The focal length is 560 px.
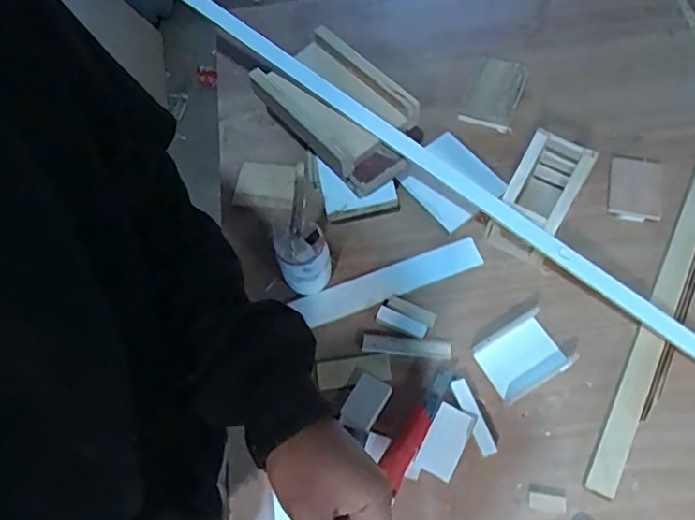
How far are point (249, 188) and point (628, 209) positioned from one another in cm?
53.5

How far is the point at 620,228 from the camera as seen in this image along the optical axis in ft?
2.502

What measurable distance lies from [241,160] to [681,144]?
651 mm

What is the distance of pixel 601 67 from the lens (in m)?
0.884

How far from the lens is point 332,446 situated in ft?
1.166

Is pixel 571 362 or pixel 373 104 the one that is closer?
pixel 571 362

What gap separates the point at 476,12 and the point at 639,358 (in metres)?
0.676

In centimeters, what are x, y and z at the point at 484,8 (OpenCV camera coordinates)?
(24.6, -45.1, 101.0)

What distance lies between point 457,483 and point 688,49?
795mm

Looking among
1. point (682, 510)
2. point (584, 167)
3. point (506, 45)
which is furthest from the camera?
point (506, 45)

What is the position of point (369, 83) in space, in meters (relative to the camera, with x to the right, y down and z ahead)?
(0.030, -0.244, 0.777)

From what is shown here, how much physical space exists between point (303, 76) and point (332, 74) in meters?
0.077

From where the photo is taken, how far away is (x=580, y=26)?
947mm

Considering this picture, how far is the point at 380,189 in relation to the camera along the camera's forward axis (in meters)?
0.770

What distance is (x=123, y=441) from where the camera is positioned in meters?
0.329

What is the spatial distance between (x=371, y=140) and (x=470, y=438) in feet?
1.288

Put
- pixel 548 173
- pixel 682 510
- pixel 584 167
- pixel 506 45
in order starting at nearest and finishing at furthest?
pixel 682 510 → pixel 584 167 → pixel 548 173 → pixel 506 45

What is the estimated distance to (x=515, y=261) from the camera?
0.751m

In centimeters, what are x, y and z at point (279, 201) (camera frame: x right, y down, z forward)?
(-9.8, -8.5, 81.4)

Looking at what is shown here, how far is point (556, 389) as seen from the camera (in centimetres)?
66.9

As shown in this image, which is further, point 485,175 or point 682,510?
point 485,175

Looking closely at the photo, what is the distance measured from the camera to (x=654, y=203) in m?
0.771

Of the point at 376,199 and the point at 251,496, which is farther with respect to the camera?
the point at 376,199
